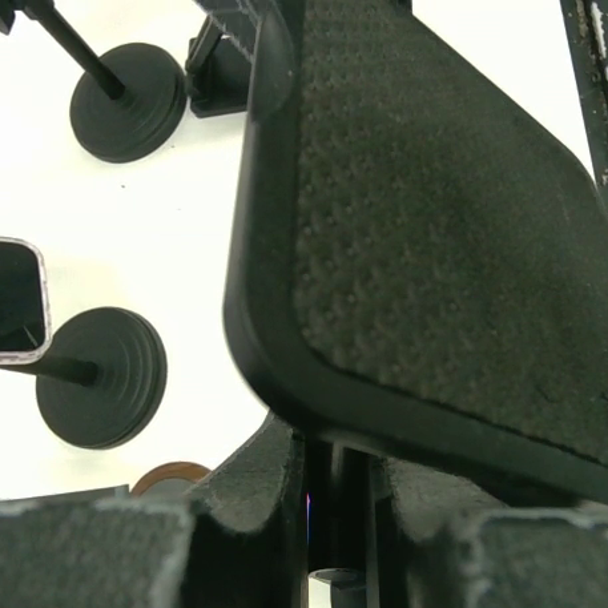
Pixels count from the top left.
- Distance, please: fingertips to the black phone stand at x=99, y=371.
- Roughly 0.35 metres.
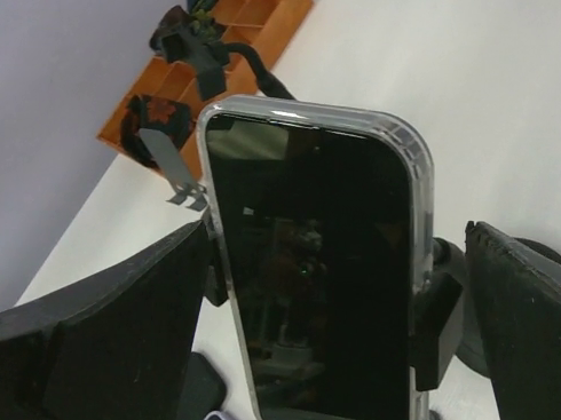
- Distance, please: fingertips to the phone at x=317, y=168.
- Roughly 0.03 metres.
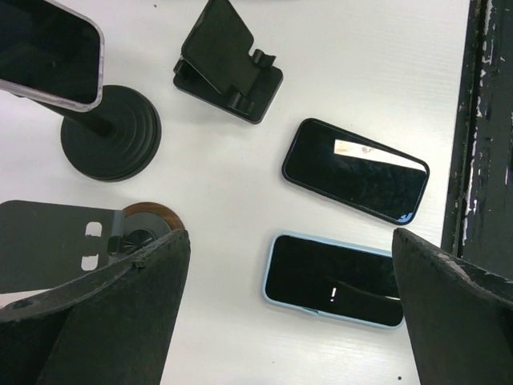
- Distance, please: fingertips to the black phone stand at x=112, y=134.
- Roughly 0.32 metres.
